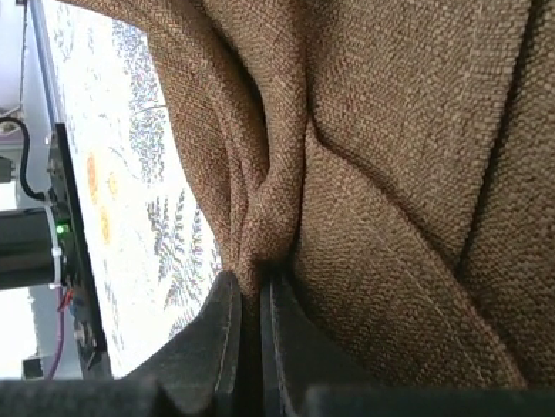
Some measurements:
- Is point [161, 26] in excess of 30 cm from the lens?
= No.
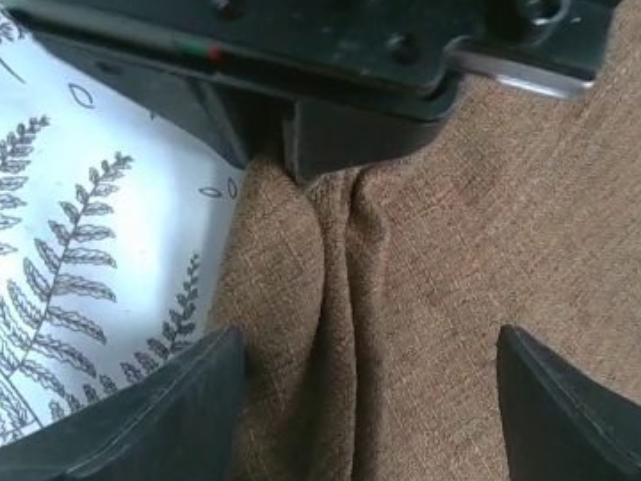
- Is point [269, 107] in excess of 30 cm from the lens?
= No.
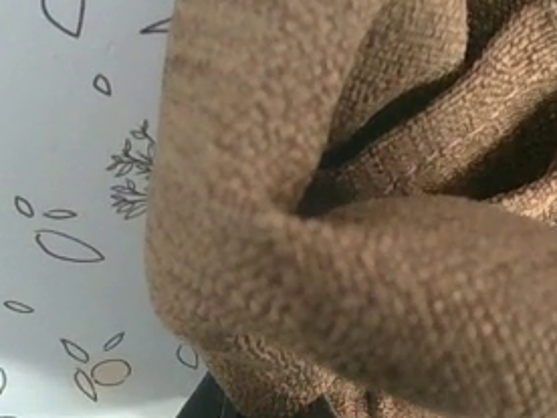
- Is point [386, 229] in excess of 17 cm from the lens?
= No.
